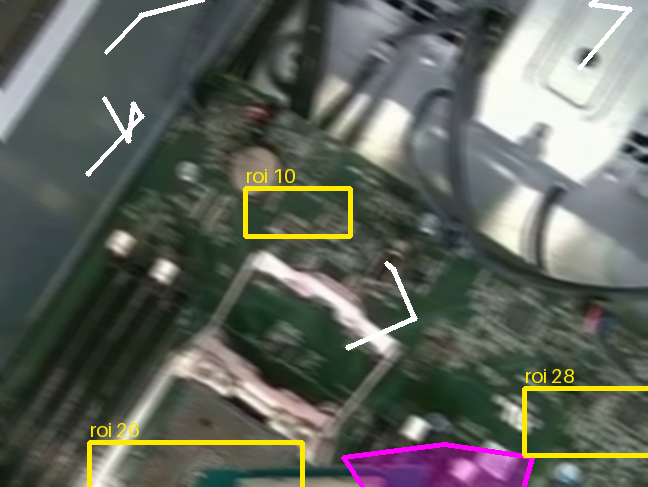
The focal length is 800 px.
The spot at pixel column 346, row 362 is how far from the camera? approximately 12.8 inches
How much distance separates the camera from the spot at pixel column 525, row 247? approximately 13.7 inches
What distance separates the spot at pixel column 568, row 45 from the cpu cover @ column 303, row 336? approximately 5.8 inches
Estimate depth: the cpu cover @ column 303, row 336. approximately 12.8 inches
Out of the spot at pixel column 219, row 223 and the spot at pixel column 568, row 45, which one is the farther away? the spot at pixel column 219, row 223
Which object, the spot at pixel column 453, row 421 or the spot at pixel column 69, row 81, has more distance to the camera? the spot at pixel column 453, row 421
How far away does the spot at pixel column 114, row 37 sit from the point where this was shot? approximately 9.1 inches
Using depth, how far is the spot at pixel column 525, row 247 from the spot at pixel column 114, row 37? approximately 7.8 inches
